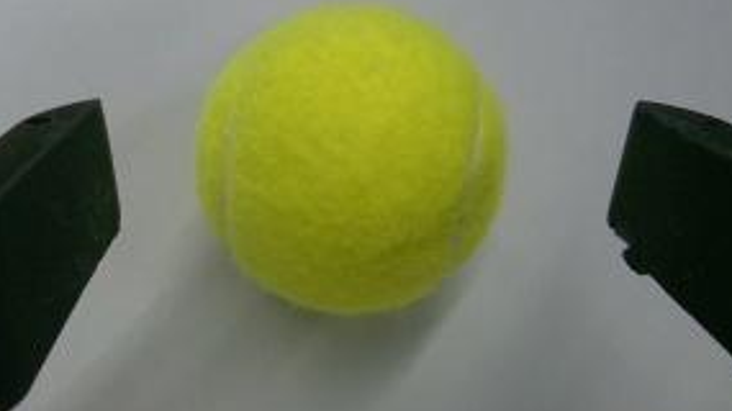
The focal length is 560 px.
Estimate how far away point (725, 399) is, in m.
0.145
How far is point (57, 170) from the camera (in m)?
0.077
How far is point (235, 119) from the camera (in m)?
0.102
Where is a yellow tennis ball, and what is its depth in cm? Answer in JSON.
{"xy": [353, 157], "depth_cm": 9.4}
